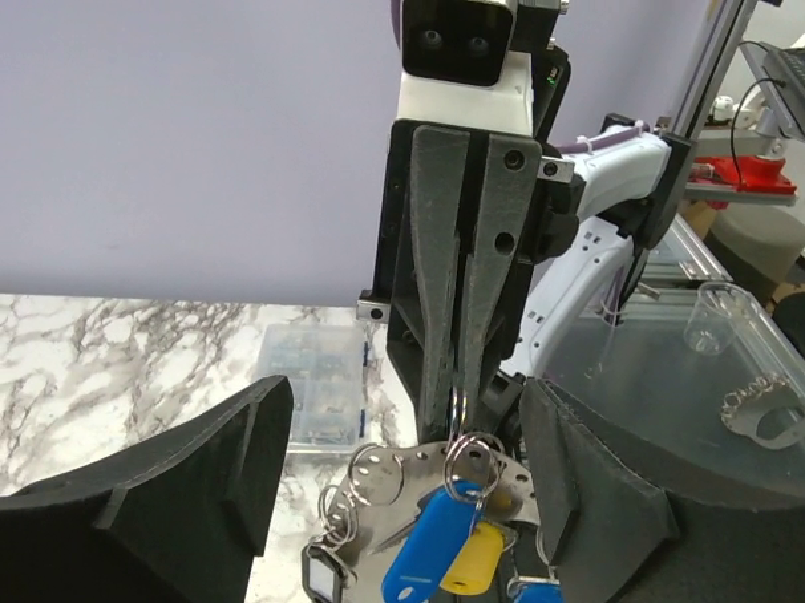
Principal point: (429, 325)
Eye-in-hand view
Prompt: Describe the yellow-tagged key's position with the gripper's fingertips as the reference point: three values x, y, z in millimetres, camera axes x right, y down, z forward.
Response: (21, 68, 32)

Prompt: If the gripper's fingertips are the origin and the axes are the camera's (x right, y down, z forward), what are the blue tag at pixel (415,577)'s coordinates in millimetres?
Response: (2, 63, 19)

